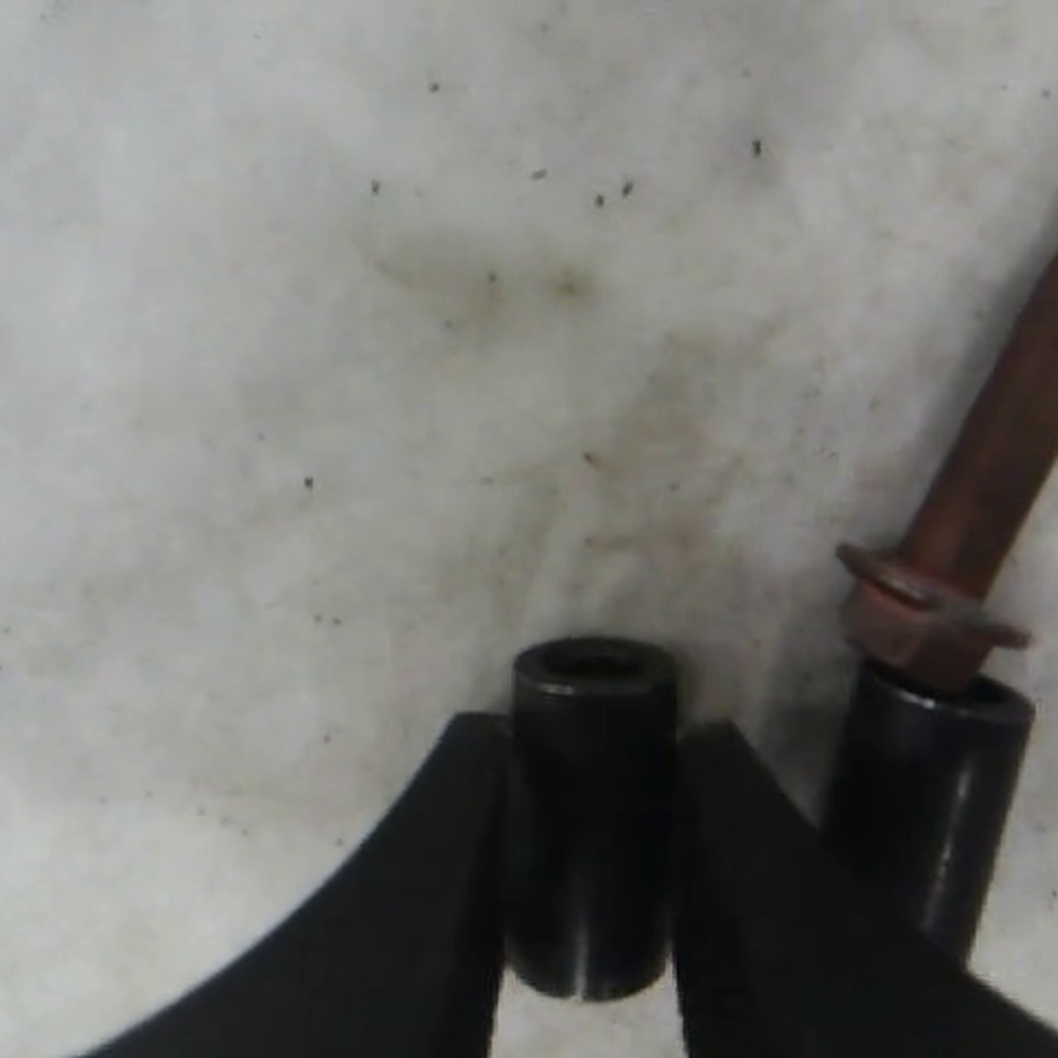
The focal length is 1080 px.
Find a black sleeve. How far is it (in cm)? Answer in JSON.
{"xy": [591, 862], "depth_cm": 10.9}
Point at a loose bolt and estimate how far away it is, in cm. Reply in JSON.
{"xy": [1034, 375], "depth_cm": 10.7}
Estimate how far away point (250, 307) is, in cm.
11.5
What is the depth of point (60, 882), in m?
0.127
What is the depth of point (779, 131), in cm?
11.2
